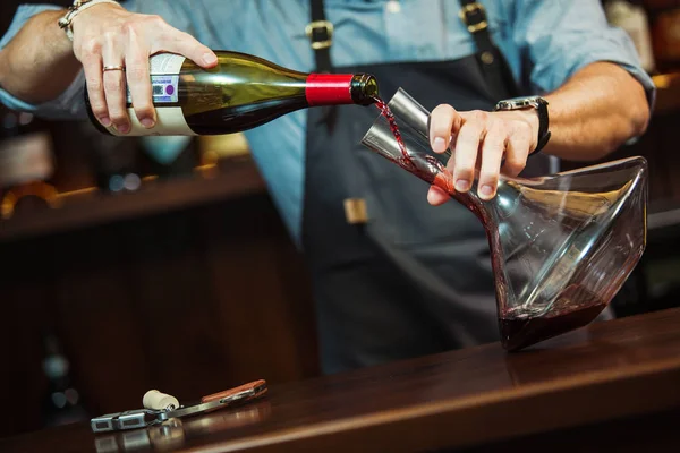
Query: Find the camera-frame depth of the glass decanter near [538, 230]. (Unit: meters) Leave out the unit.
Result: 1.28
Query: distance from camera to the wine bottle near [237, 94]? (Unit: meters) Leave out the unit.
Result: 1.44
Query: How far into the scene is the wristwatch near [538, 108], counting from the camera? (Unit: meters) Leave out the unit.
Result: 1.41
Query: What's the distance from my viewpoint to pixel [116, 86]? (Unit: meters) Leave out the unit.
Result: 1.35
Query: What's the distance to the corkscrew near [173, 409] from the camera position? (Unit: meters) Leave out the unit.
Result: 1.30
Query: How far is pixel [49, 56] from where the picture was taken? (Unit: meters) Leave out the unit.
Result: 1.58
